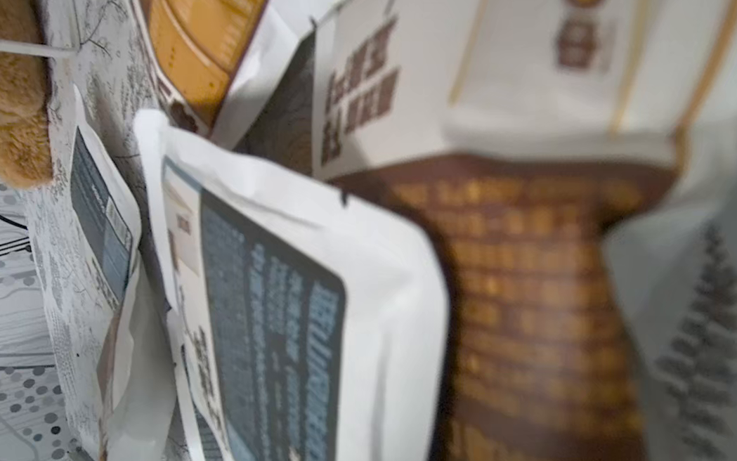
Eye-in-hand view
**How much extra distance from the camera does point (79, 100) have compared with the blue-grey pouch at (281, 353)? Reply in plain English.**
Around 181 mm, I think.

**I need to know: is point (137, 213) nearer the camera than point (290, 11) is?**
no

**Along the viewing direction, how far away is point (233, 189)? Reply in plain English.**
Close to 89 mm.

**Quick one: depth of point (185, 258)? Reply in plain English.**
Somewhere near 116 mm.

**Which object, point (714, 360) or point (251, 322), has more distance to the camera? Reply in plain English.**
Point (251, 322) is the more distant one.

